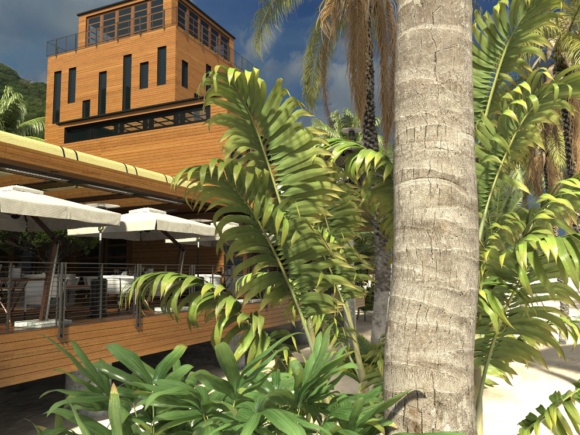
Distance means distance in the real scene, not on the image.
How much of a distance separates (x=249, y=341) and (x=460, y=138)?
75.3 inches

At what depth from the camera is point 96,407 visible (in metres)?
2.26

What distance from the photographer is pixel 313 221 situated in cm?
396

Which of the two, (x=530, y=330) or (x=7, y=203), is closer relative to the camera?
(x=530, y=330)

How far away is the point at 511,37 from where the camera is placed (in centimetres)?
420

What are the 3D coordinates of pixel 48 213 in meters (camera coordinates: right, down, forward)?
(-3.65, -0.07, 7.81)

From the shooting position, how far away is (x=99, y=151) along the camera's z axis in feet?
66.6

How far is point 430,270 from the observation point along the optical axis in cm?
232

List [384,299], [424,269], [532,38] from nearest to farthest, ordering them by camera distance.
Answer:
[424,269]
[532,38]
[384,299]

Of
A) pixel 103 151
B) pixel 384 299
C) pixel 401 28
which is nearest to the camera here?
pixel 401 28

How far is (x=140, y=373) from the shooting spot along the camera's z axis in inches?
103

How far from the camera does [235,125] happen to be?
3.83 m

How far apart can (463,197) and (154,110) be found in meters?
18.4

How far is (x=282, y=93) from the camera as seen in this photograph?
3.59 meters

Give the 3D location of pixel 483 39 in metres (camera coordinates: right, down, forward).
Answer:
(1.60, -1.47, 4.26)

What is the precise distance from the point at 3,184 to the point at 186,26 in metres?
20.4

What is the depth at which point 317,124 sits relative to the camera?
43.2 m

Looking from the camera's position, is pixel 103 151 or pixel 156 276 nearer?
pixel 156 276

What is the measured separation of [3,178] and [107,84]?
66.4ft

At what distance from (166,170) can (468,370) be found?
17.6 metres

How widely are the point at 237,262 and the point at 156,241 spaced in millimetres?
3044

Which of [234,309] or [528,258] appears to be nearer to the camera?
[528,258]

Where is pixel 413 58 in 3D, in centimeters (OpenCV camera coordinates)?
(60, -77, 250)
